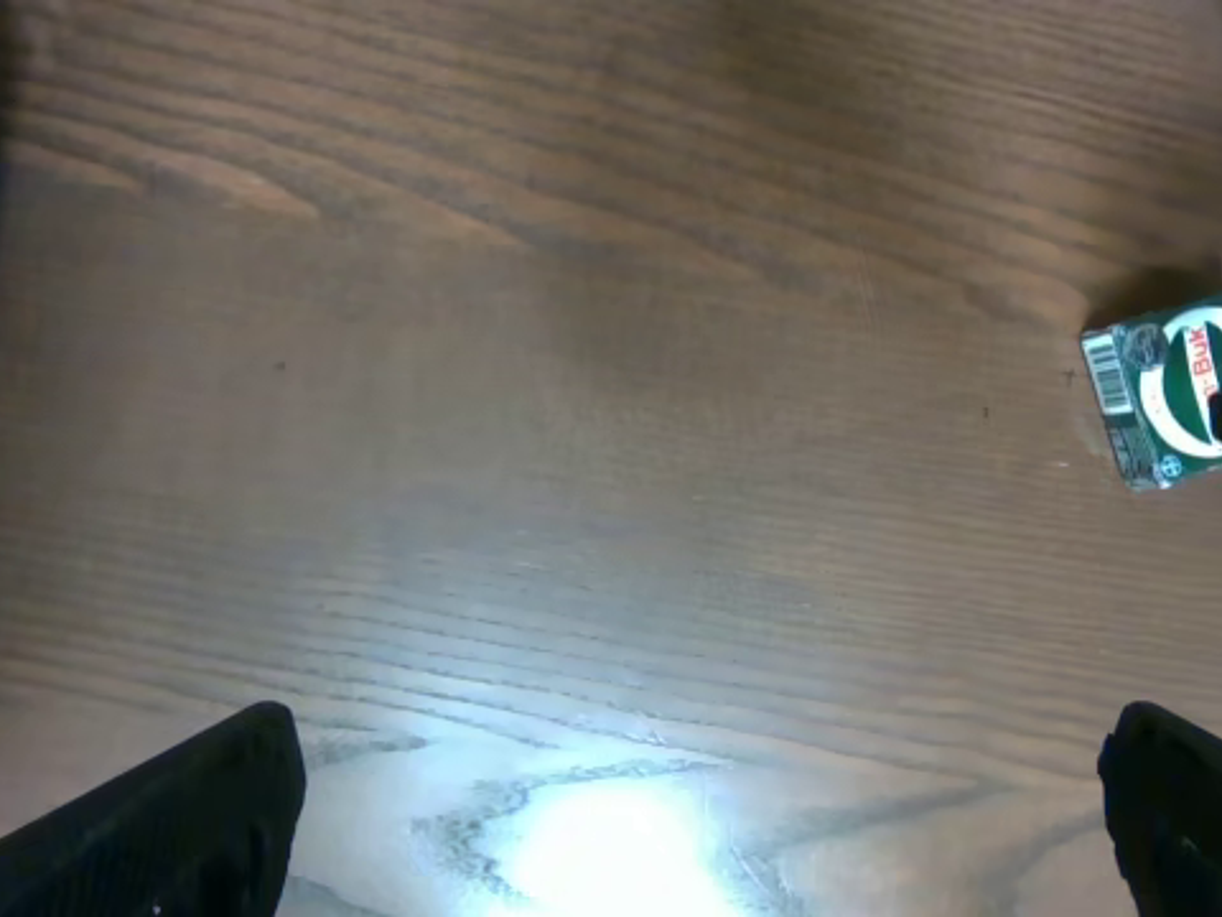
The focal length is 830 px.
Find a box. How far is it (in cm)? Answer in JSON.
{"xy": [1187, 352], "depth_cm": 30.7}
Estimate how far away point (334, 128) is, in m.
0.297
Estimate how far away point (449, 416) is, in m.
0.301
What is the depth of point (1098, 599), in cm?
32.8
